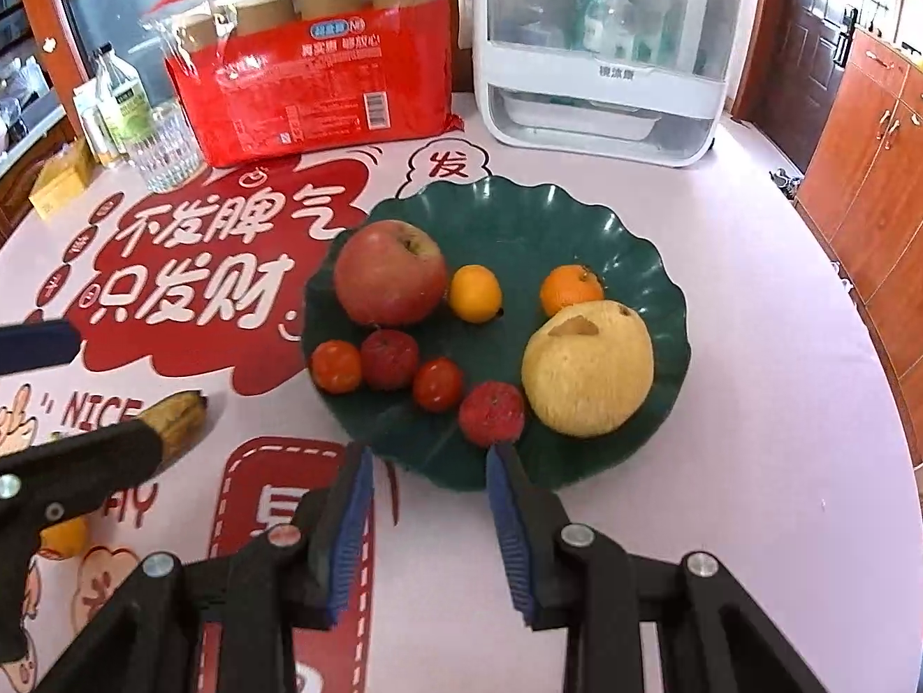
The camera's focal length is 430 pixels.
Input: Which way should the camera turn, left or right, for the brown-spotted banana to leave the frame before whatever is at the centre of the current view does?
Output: right
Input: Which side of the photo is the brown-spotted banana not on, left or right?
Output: right
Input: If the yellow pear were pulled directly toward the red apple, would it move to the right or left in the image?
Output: left
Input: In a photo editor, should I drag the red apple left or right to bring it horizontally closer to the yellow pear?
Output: right
